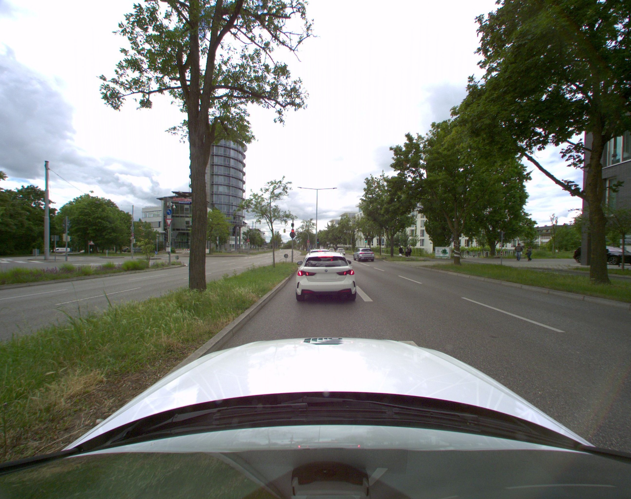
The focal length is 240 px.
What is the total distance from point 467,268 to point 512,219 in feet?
77.5

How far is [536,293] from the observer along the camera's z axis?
303 inches

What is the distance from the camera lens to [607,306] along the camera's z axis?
19.5 feet

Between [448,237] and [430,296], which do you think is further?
[448,237]

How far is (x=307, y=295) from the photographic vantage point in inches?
261

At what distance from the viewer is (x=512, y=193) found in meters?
28.2

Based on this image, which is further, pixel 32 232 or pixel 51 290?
pixel 32 232

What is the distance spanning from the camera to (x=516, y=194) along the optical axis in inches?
1110

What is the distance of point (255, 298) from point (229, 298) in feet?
2.21

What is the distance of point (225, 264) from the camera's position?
85.7 feet

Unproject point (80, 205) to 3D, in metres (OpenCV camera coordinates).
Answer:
(-47.38, -8.28, 46.77)

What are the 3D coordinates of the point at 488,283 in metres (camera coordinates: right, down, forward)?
(7.15, 1.47, 9.98)

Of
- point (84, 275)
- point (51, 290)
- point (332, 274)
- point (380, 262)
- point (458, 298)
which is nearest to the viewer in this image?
point (332, 274)

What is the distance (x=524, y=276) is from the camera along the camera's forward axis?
9919 mm

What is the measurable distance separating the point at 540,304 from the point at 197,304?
865 cm

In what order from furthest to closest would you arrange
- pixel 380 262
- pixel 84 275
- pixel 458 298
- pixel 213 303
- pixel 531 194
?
pixel 531 194 → pixel 380 262 → pixel 84 275 → pixel 458 298 → pixel 213 303

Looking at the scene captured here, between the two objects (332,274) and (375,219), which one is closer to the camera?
(332,274)

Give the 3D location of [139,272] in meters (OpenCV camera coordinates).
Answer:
(-13.43, 1.76, 17.58)

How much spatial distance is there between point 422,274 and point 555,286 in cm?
602

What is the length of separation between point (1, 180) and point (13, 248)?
1809 inches

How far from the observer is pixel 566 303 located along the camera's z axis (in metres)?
6.29

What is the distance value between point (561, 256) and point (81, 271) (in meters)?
45.6

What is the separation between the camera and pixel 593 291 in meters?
6.85
